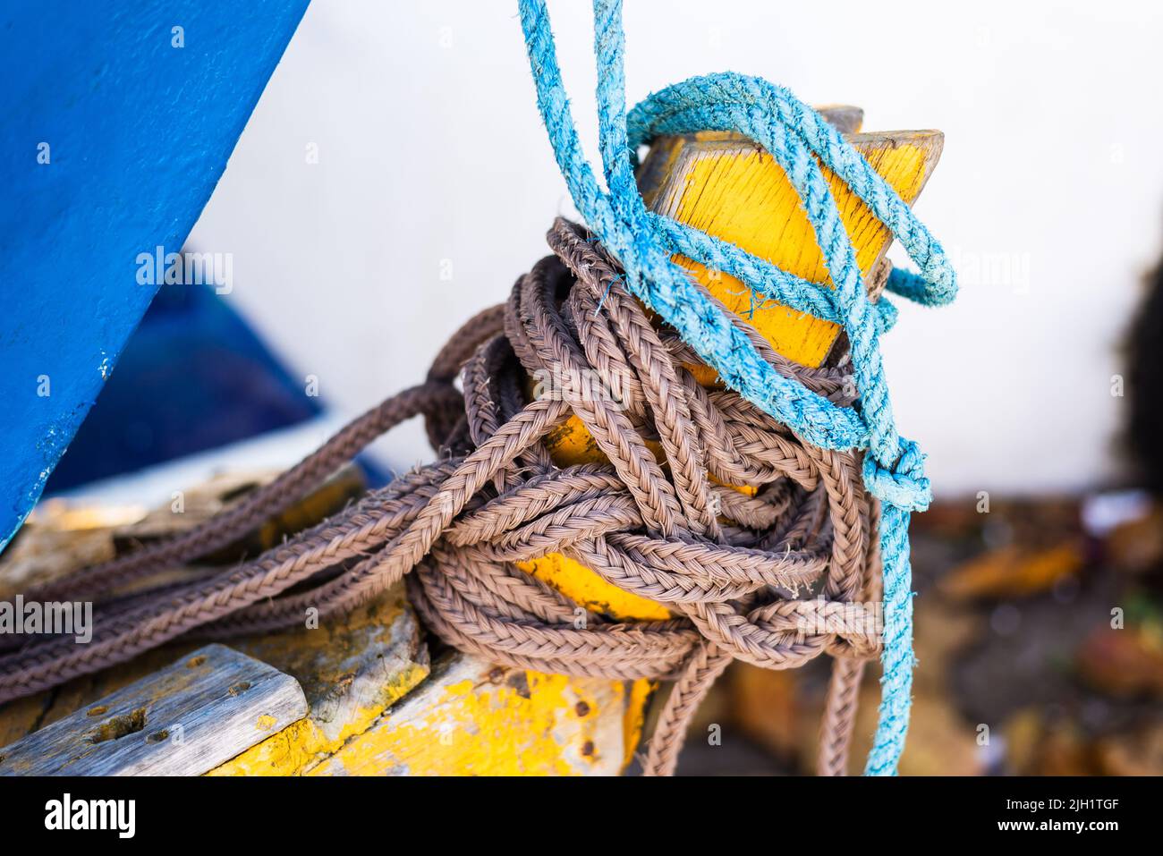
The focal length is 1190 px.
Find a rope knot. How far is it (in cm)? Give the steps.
Position in the image: (899, 478)
Edges: (869, 453), (929, 504)
Size in the image = sqrt((929 - 869)^2 + (504 - 453)^2) = 79 px
Real size ≈ 4.0 cm
Depth = focal length * real size / size in the image = 1190 * 4.0 / 79 = 60.3 cm
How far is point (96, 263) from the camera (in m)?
0.602
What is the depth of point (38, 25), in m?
0.553
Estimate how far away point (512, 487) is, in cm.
62.8
